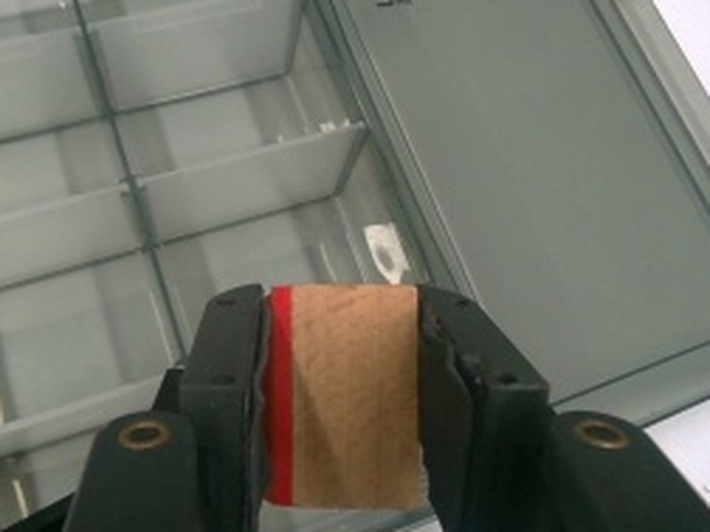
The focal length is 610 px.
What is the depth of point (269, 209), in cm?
19.4
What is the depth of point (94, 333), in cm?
18.1
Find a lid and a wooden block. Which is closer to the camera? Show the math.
Lid: pixel (618, 240), depth ≈ 20.7 cm
Wooden block: pixel (342, 440), depth ≈ 8.3 cm
Comparison: 8.3 < 20.7
Answer: wooden block
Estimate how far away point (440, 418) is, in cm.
7.6
